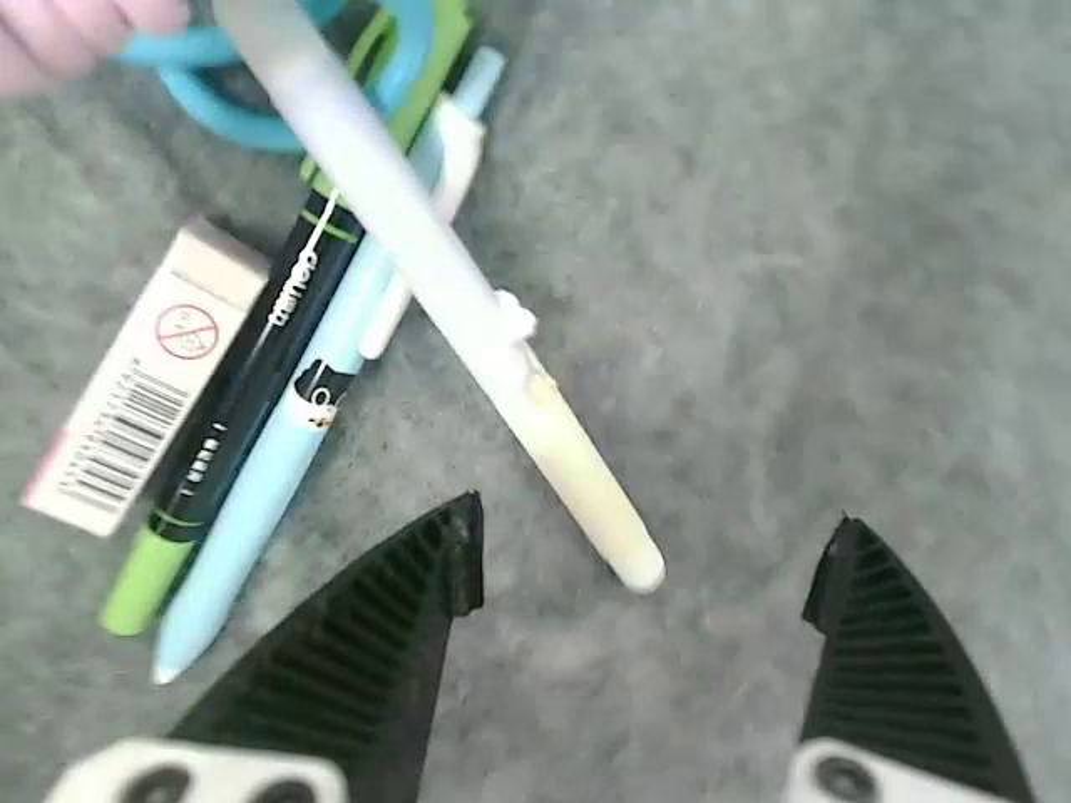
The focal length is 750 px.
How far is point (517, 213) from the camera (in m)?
0.149
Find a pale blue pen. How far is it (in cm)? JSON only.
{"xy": [293, 477], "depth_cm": 14.9}
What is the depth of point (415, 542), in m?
0.115
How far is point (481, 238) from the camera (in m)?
0.149
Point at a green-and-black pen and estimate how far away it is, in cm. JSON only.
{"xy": [253, 420], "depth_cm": 14.4}
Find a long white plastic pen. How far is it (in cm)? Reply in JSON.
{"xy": [437, 285], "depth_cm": 13.1}
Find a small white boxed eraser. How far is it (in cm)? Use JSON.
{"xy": [143, 377], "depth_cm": 13.0}
